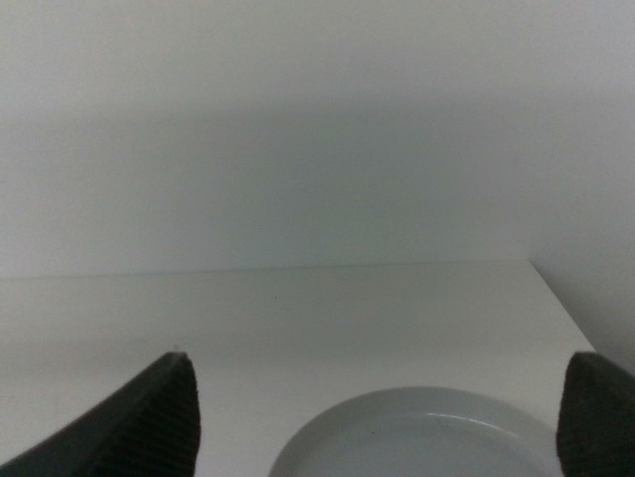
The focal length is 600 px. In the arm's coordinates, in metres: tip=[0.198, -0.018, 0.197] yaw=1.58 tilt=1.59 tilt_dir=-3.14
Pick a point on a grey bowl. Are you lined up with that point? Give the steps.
Grey bowl: at (421, 437)
Going straight down, the gripper lands: below the picture
Error right in the picture ≈ 0.036 m
Error up in the picture ≈ 0.229 m
Picture right, in the arm's axes = (cos(yaw), sin(yaw)) = (cos(1.58), sin(1.58)) = (-0.009, 1.000)
Picture up, in the arm's axes = (-sin(yaw), cos(yaw)) = (-1.000, -0.009)
Move = error right * picture right + error up * picture up = 0.036 * (-0.009, 1.000) + 0.229 * (-1.000, -0.009) = (-0.229, 0.034) m
Target = tip + move = (0.198, -0.018) + (-0.229, 0.034) = (-0.031, 0.016) m
Length of the move = sqrt((-0.229)^2 + 0.034^2) = 0.232 m
Lined up (within 0.02 m)? 0.232 >= 0.02, so no
